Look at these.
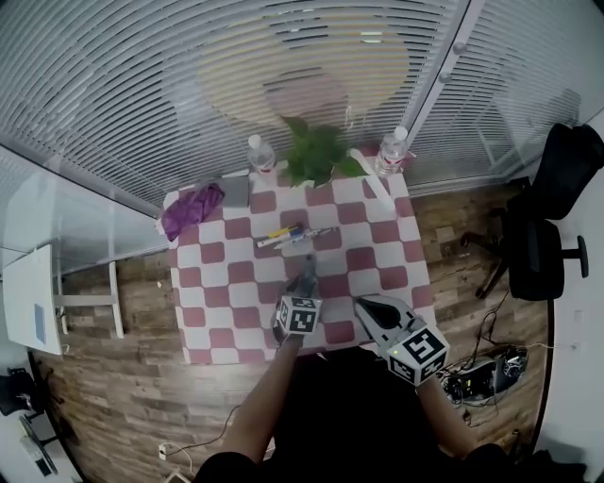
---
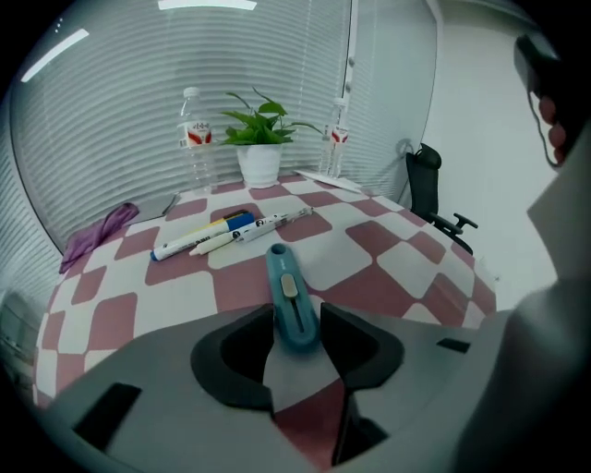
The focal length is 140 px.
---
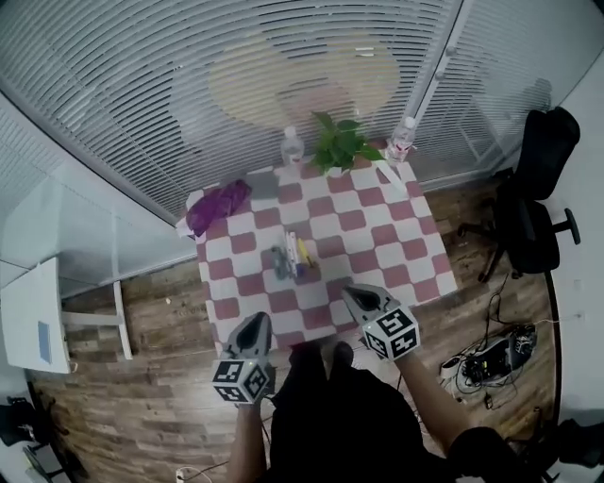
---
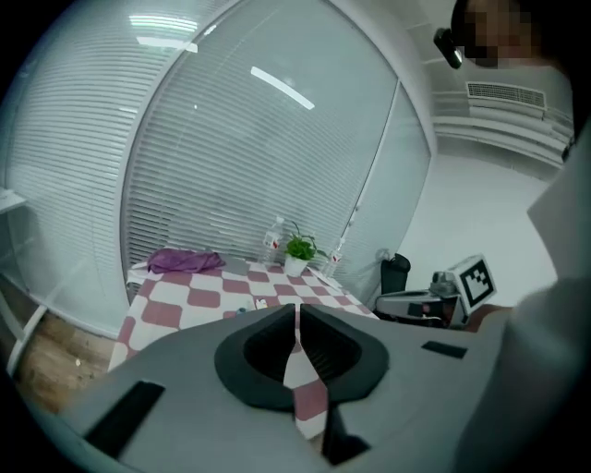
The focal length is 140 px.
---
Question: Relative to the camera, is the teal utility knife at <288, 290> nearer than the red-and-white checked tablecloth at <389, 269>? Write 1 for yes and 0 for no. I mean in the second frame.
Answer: 1

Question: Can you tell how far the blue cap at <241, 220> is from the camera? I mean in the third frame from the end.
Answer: 19.0 cm

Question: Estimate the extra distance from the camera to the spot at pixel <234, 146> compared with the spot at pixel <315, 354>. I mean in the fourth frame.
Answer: 36.2 cm

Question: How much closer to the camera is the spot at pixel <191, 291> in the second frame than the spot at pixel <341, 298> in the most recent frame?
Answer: 46.8 cm

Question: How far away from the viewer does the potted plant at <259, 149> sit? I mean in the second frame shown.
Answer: 24.5 cm

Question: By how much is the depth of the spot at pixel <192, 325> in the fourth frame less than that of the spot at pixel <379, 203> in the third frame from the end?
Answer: 7.9 cm

